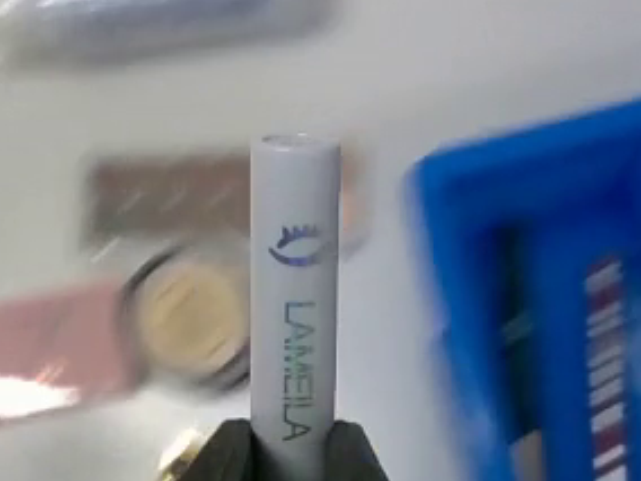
Input: Pixel 7,461 nearer to the lens than pixel 271,339?
Output: No.
Input: How far does pixel 497,348 sit from pixel 271,339? In centimeters, please. Round it.
Output: 25
Input: Let me know the depth of pixel 497,348. In centimeters, please. Round it.
Output: 37
Input: Not the pixel distance, the real one: how far is pixel 639,14 from pixel 7,461? In centimeters, please. Round it.
Output: 35
Input: What is the depth value of pixel 168,450? In centimeters, please. Round it.
Output: 38
Input: How far from the camera would you say pixel 183,448 is? In centimeters, please. Round it.
Output: 38
Input: Camera-to-pixel 416,364 range? In centimeters, please. Round it.
Output: 38
